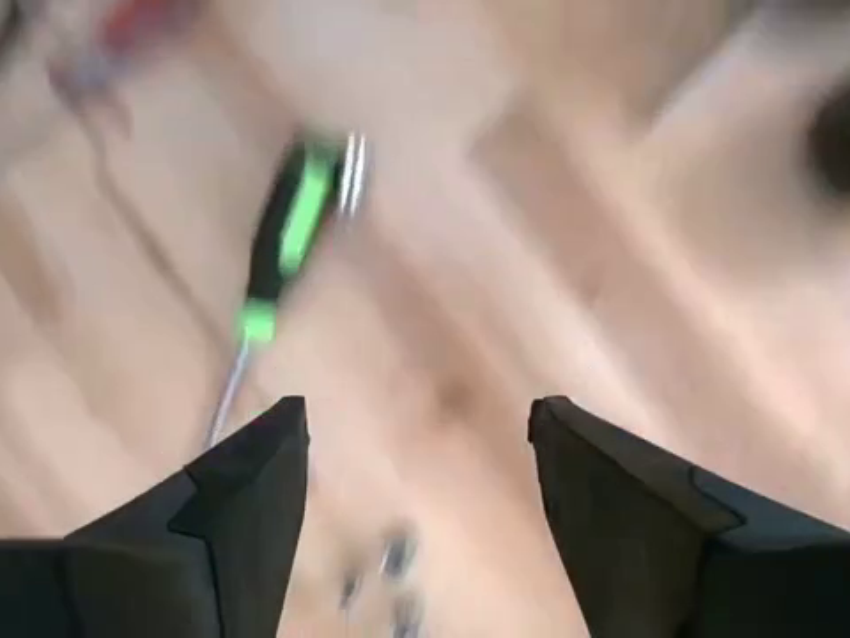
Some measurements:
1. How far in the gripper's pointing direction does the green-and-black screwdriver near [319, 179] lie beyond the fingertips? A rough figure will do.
20 cm.
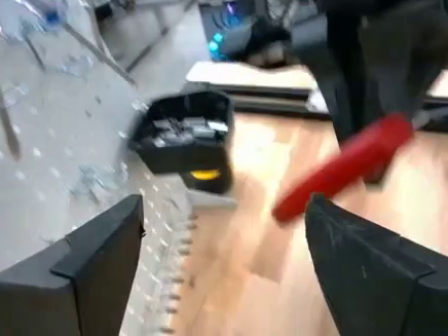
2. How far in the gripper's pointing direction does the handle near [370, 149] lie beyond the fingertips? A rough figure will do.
2 cm.
